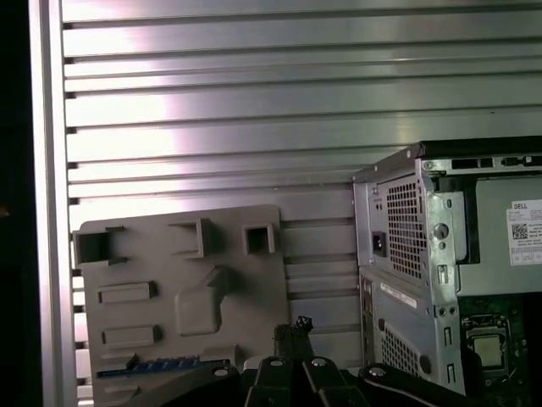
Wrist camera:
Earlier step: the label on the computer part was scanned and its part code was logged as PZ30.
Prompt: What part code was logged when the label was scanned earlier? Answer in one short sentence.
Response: The logged part code was PZ30.

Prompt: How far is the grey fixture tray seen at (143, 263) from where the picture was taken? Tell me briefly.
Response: It's 36.2 centimetres away.

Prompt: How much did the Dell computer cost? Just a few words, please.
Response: Can't tell from the photo.

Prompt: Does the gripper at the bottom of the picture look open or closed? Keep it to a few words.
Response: It looks closed.

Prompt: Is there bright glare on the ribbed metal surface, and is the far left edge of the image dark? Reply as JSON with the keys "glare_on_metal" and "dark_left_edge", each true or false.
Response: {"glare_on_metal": true, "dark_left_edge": true}

